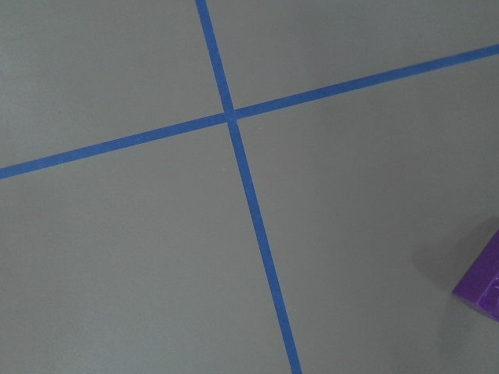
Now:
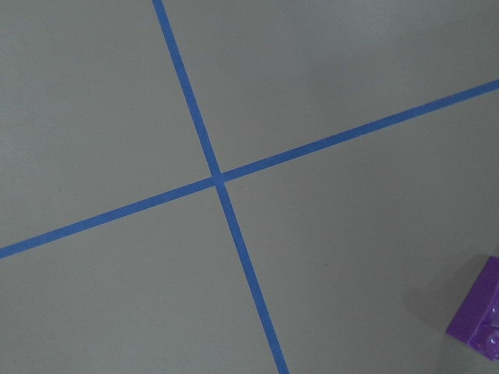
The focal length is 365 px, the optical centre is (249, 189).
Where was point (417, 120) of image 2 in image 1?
[446, 71]
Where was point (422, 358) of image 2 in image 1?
[425, 317]
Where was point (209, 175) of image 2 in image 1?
[221, 111]
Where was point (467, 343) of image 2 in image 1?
[476, 303]
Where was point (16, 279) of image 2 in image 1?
[8, 204]
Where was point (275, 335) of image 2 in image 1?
[278, 282]
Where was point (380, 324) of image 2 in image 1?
[387, 279]
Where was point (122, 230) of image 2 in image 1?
[124, 161]
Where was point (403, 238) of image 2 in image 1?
[419, 193]
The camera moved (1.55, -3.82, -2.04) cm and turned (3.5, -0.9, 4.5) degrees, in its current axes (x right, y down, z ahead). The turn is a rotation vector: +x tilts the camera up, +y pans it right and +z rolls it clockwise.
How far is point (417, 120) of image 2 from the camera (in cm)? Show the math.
Match in image 1: (446, 71)
Lens distortion: small
With the camera's turn undone = (446, 71) rotated by (-3.5, 0.9, -4.5) degrees = (441, 79)
Parallax in y = 79 − 120 = -41 px
Pixels from centre = 79 − 189 = -110 px
Depth = (focal length × move down − pixels from centre × move ahead) ÷ parallax = (365 × (-3.82) − (-110) × (-2.04)) ÷ (-41) = (-1394.3 − 224.4) ÷ (-41) = -1618.7 ÷ (-41) = 39.5 cm
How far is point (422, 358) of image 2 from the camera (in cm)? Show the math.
Match in image 1: (425, 317)
Lens distortion: small
With the camera's turn undone = (425, 317) rotated by (-3.5, 0.9, -4.5) degrees = (447, 329)
Parallax in y = 329 − 358 = -29 px
Pixels from centre = 329 − 189 = 140 px
Depth = (focal length × move down − pixels from centre × move ahead) ÷ parallax = (365 × (-3.82) − 140 × (-2.04)) ÷ (-29) = (-1394.3 − (-285.6)) ÷ (-29) = -1108.7 ÷ (-29) = 38.2 cm
